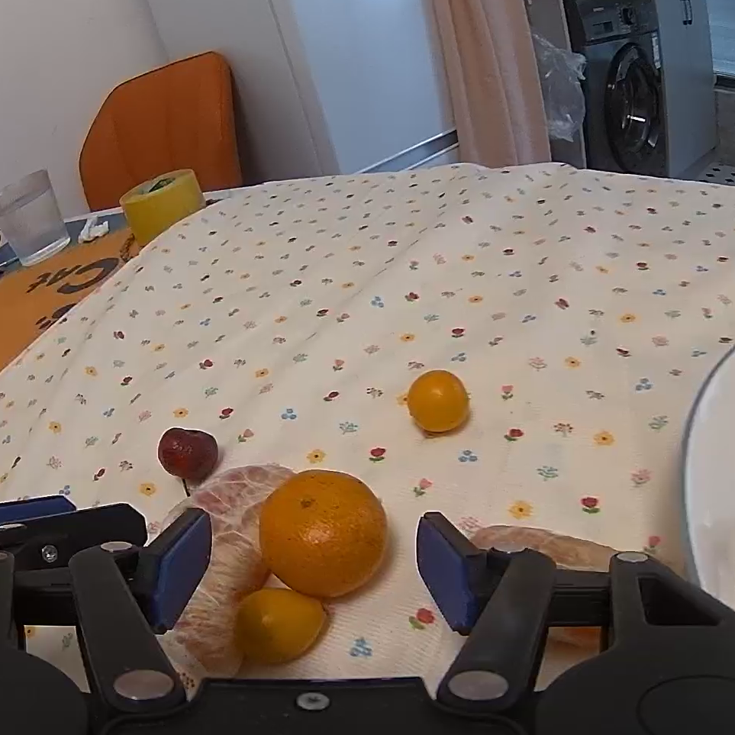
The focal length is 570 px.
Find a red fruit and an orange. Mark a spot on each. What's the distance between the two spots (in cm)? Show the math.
Red fruit: at (188, 454), depth ≈ 23.7 cm
Orange: at (319, 523), depth ≈ 17.1 cm
Offset in the image plane ≈ 5.7 cm
Depth offset = 23.7 - 17.1 = 6.6 cm
Total distance = √(offset in the image plane² + depth offset²) = √(5.7² + 6.6²) = 8.7 cm
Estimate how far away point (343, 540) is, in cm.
16.9
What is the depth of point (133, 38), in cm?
112.4
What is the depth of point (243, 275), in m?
0.402
